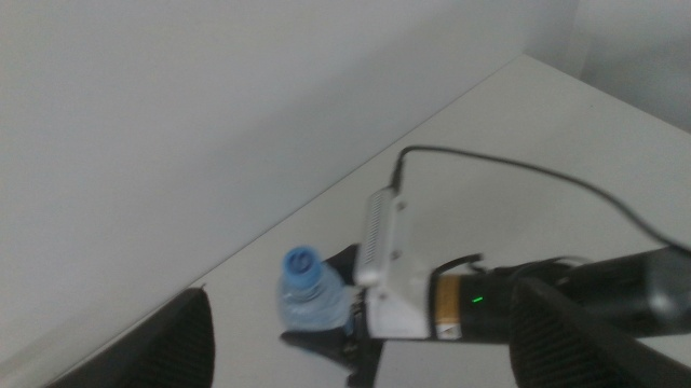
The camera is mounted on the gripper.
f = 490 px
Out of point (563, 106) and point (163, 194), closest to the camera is point (163, 194).
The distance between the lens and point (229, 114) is 53.3 cm.
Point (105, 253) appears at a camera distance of 52.9 cm.
